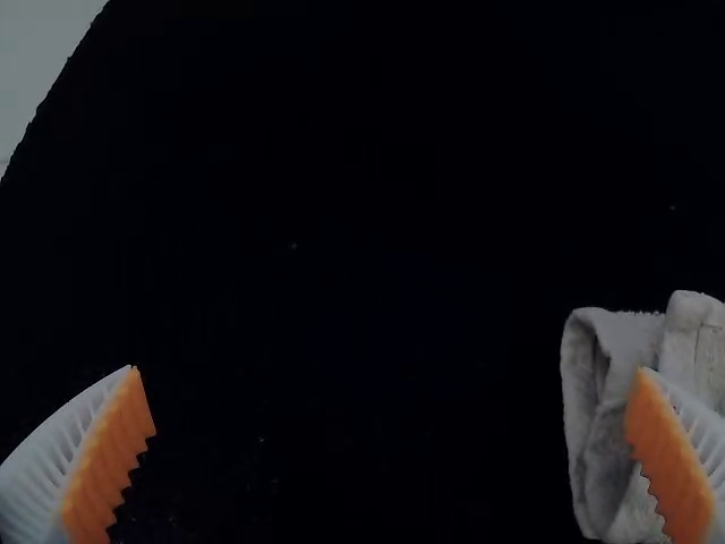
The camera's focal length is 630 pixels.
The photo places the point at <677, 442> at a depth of eighty-six millimetres.
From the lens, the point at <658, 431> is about ninety-four millimetres away.
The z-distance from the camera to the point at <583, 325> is two hundred four millimetres.
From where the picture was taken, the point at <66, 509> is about seventy-nine millimetres away.
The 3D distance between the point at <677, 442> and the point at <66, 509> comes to ninety-seven millimetres.
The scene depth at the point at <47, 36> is two hundred ninety-nine millimetres.
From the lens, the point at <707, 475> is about seventy-eight millimetres away.
